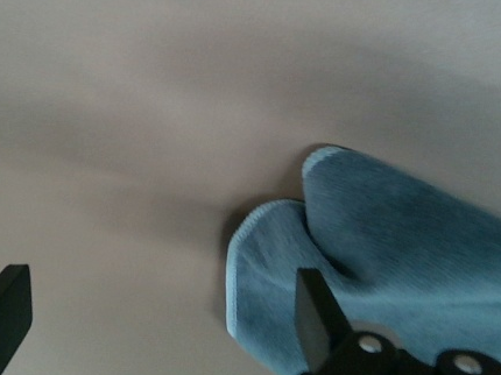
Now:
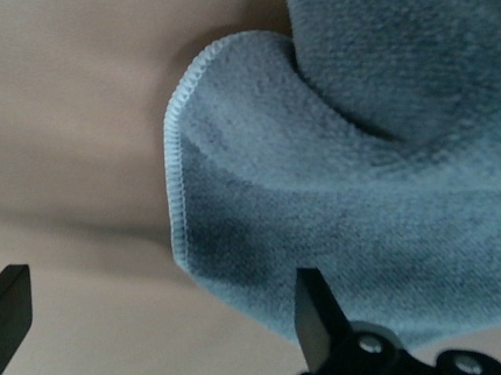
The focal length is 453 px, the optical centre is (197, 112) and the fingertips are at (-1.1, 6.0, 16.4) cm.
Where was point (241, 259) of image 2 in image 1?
[268, 330]
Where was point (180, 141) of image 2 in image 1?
[235, 257]
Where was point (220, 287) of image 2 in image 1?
[254, 347]
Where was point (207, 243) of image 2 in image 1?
[248, 320]
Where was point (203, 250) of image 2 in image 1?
[245, 324]
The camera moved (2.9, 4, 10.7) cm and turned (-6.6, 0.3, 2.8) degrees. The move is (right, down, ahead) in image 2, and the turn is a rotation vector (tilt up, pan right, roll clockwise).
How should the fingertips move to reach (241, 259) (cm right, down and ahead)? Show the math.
Match in image 1: (268, 330)
Lens distortion: small
With the camera's turn undone = (268, 330) rotated by (6.6, -0.3, -2.8) degrees = (271, 265)
Disparity in x = 271 − 241 = 30 px
Pixels from centre = 271 − 197 = 74 px
Depth = (focal length × move right − pixels from centre × move ahead) ÷ disparity = (453 × 2.9 − 74 × 10.7) ÷ 30 = (1313.7 − 791.8) ÷ 30 = 521.9 ÷ 30 = 17.4 cm
Right of the camera = (x − centre x) × depth ÷ focal length = (241 − 197) × 17.4 ÷ 453 = 1.7 cm
Down from the camera = (y − centre y) × depth ÷ focal length = (259 − 112) × 17.4 ÷ 453 = 5.6 cm
From the fingertips = (right, down, depth) − fingertips = (1.7, 5.6, 17.4) − (-1.1, 6.0, 16.4) = (2.8, -0.4, 1.0) cm
Between the fingers? maybe
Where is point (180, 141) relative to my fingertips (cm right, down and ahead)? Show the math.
Match in image 1: (235, 257)
Lens distortion: small
With the camera's turn undone = (235, 257) rotated by (6.6, -0.3, -2.8) degrees = (237, 199)
Disparity in y = 199 − 141 = 58 px
Pixels from centre = 199 − 112 = 87 px
Depth = (focal length × move down − pixels from centre × move ahead) ÷ disparity = (453 × 4 − 87 × 10.7) ÷ 58 = (1812 − 930.9) ÷ 58 = 881.1 ÷ 58 = 15.2 cm
Right of the camera = (x − centre x) × depth ÷ focal length = (180 − 197) × 15.2 ÷ 453 = -0.6 cm
Down from the camera = (y − centre y) × depth ÷ focal length = (141 − 112) × 15.2 ÷ 453 = 1.0 cm
From the fingertips = (right, down, depth) − fingertips = (-0.6, 1.0, 15.2) − (-1.1, 6.0, 16.4) = (0.5, -5.0, -1.2) cm
Between the fingers? no
